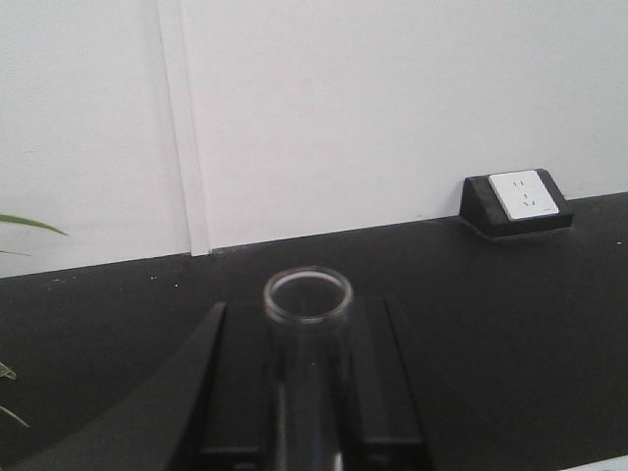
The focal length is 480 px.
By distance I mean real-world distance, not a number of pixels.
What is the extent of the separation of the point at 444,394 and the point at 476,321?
52.7cm

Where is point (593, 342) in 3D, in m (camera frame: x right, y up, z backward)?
(0.314, -0.138, -0.533)

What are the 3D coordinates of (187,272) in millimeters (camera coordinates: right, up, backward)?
(-166, -79, -677)

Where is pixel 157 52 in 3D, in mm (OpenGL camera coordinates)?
(-186, 205, -603)

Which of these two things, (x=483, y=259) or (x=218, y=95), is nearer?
(x=218, y=95)

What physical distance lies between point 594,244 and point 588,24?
337 millimetres

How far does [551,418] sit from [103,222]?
1.919ft

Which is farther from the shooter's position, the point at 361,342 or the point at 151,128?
the point at 151,128

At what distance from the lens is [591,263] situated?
2.234 ft

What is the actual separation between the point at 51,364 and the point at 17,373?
0.033 meters

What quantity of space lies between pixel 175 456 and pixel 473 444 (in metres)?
0.043

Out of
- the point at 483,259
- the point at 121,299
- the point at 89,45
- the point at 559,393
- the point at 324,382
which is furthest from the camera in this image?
the point at 483,259

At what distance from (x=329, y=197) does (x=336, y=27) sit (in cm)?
24.7

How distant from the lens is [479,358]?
0.514m

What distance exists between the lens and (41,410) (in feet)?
1.512

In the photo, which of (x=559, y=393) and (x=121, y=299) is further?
(x=121, y=299)

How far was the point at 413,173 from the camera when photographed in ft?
2.533

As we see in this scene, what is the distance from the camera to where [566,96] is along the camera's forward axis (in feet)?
2.569

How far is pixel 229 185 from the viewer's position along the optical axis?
27.60 inches

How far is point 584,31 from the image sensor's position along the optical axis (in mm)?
743

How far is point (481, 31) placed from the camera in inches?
27.62

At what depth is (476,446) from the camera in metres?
0.071

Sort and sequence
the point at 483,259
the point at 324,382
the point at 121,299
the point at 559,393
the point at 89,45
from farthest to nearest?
the point at 483,259 > the point at 121,299 > the point at 89,45 > the point at 559,393 > the point at 324,382
